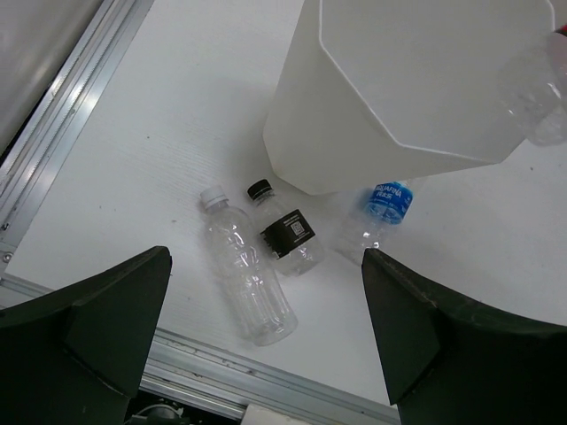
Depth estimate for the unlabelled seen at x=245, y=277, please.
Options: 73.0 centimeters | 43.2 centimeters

43.2 centimeters

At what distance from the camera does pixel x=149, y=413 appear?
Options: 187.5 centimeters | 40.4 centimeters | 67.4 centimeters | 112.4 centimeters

40.4 centimeters

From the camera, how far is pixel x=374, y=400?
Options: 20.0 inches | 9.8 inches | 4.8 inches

20.0 inches

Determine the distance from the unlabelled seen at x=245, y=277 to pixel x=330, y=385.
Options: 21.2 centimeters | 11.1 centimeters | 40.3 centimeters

21.2 centimeters

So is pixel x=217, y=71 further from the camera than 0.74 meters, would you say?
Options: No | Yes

No

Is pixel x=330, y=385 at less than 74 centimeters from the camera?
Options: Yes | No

Yes

